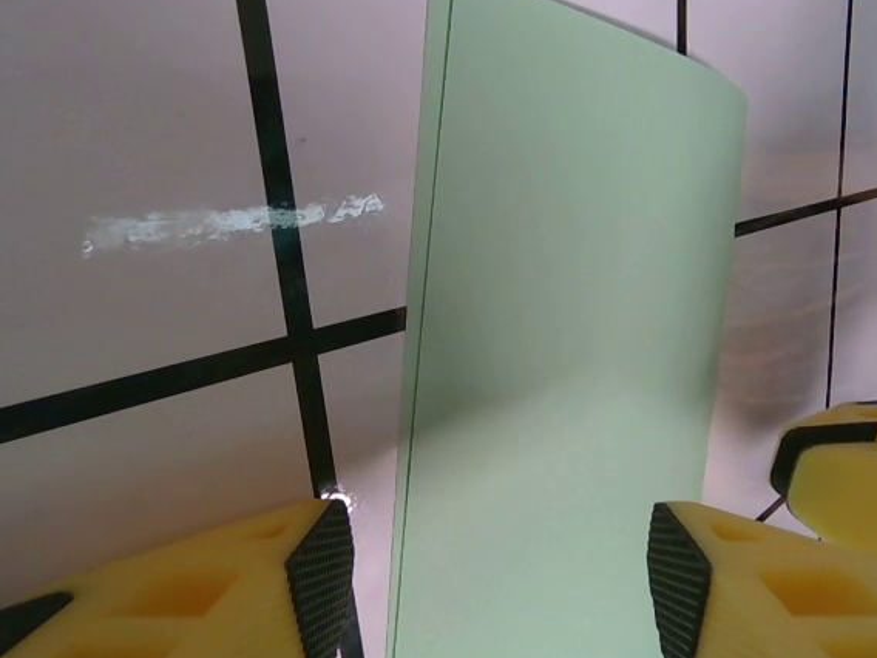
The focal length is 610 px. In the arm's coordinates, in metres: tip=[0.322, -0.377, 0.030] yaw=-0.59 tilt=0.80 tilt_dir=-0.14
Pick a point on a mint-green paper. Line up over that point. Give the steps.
Mint-green paper: at (581, 147)
Spot straight below the gripper: (426, 489)
Gap right in the picture ≈ 0.038 m
Gap up in the picture ≈ 0.060 m
Picture right, in the arm's axes = (cos(yaw), sin(yaw)) = (cos(-0.59), sin(-0.59)) = (0.831, -0.556)
Picture up, in the arm's axes = (-sin(yaw), cos(yaw)) = (0.556, 0.831)
Move = gap right · picture right + gap up · picture up = 0.038 · (0.831, -0.556) + 0.060 · (0.556, 0.831) = (0.065, 0.029) m
Target = tip + move = (0.322, -0.377) + (0.065, 0.029) = (0.387, -0.348) m
Length of the move = √(0.065² + 0.029²) = 0.071 m
Lined up before the move (within 0.02 m)? 0.071 ≥ 0.02, so no
